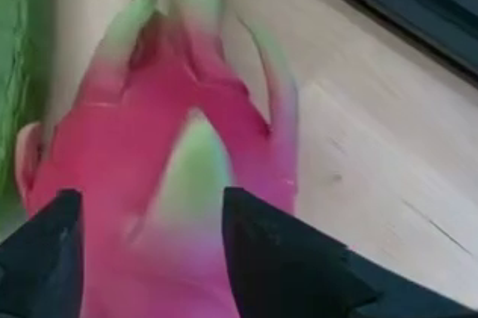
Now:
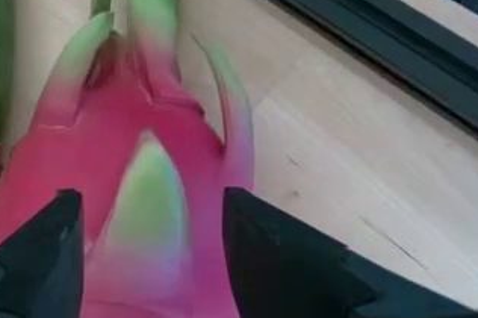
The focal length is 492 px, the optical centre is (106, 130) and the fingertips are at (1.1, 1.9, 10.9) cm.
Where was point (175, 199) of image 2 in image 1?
[223, 175]
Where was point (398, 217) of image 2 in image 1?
[442, 199]
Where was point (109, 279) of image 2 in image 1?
[153, 254]
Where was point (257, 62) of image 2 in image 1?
[303, 43]
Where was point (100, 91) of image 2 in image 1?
[145, 70]
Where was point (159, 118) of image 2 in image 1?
[205, 97]
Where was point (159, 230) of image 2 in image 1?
[206, 206]
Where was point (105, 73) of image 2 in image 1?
[149, 53]
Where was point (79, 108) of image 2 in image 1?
[125, 86]
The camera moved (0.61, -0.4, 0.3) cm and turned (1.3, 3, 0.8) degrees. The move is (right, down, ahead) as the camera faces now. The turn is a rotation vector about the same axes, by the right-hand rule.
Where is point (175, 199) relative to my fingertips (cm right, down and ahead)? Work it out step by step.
Same point in image 1: (223, 175)
Lens distortion: small
With the camera's turn undone = (223, 175) rotated by (-1.3, -3, -0.8) degrees = (197, 184)
Parallax in x = 197 - 175 = 22 px
Pixels from centre = 197 - 106 = 91 px
Depth = (focal length · move right - pixels from centre · move ahead) / parallax = (492 · 0.61 - 91 · 0.3) / 22 = (300.12 - 27.3) / 22 = 272.82 / 22 = 12.4 cm
Right of the camera = (x - centre x) · depth / focal length = (175 - 106) · 12.4 / 492 = 1.7 cm
Down from the camera = (y - centre y) · depth / focal length = (199 - 130) · 12.4 / 492 = 1.7 cm
From the fingertips = (right, down, depth) - fingertips = (1.7, 1.7, 12.4) - (1.1, 1.9, 10.9) = (0.6, -0.2, 1.5) cm
Would the fingertips close on that exact spot? maybe
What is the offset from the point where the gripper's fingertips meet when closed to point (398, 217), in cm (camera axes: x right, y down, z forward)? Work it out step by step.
Same point in image 1: (442, 199)
Lens distortion: small
With the camera's turn undone = (442, 199) rotated by (-1.3, -3, -0.8) degrees = (407, 204)
Parallax in y = 204 - 217 = -13 px
Pixels from centre = 204 - 130 = 74 px
Depth = (focal length · move down - pixels from centre · move ahead) / parallax = (492 · (-0.4) - 74 · 0.3) / (-13) = (-196.8 - 22.2) / (-13) = -219 / (-13) = 16.8 cm
Right of the camera = (x - centre x) · depth / focal length = (398 - 106) · 16.8 / 492 = 10.0 cm
Down from the camera = (y - centre y) · depth / focal length = (217 - 130) · 16.8 / 492 = 3.0 cm
From the fingertips = (right, down, depth) - fingertips = (10.0, 3.0, 16.8) - (1.1, 1.9, 10.9) = (8.9, 1.1, 5.9) cm
Would the fingertips close on that exact spot? no
